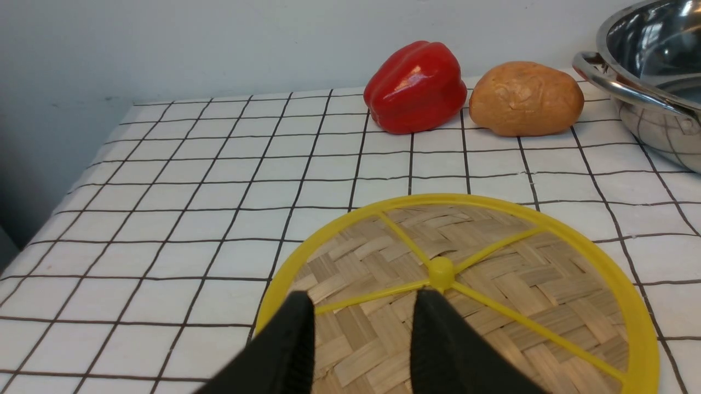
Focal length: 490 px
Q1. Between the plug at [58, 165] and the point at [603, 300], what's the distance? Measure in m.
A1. I don't see the plug anywhere in the frame.

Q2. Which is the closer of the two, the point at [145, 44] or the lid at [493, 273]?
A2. The lid at [493, 273].

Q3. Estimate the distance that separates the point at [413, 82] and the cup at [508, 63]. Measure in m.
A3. I don't see any cup in this image.

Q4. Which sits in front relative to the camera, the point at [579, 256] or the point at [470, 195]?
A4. The point at [579, 256].

